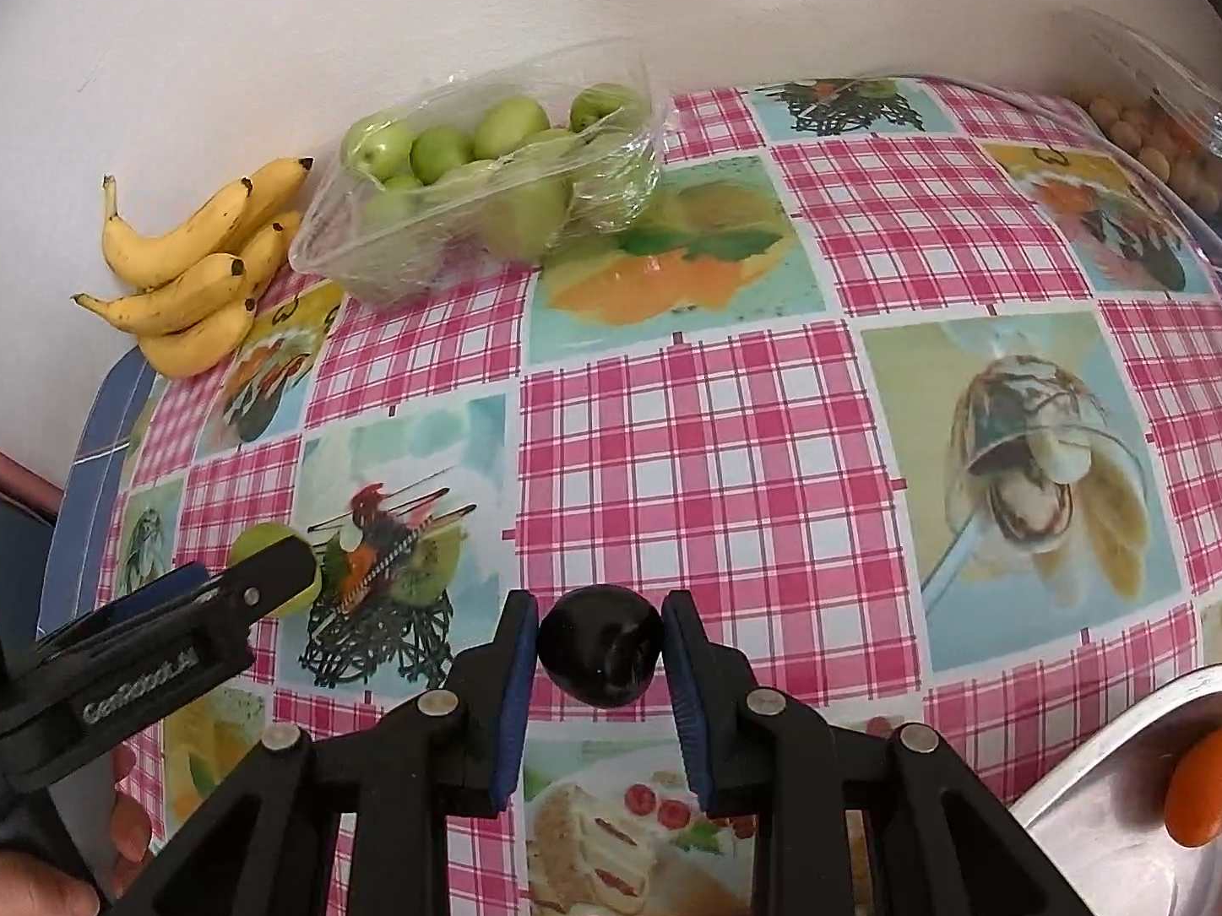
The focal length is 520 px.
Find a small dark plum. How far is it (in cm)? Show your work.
Position in the image: (598, 641)
Endpoints: (541, 624), (655, 662)
Apparent size = sqrt((655 - 541)^2 + (662 - 624)^2) = 120 px
Physical size: about 2.7 cm
Distance from the camera = focal length * physical size / apparent size = 520 * 2.7 / 120 = 11.7 cm
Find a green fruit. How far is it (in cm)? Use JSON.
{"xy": [438, 149], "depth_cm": 24.3}
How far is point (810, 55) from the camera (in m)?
0.21
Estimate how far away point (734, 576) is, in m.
0.14
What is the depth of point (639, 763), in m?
0.13
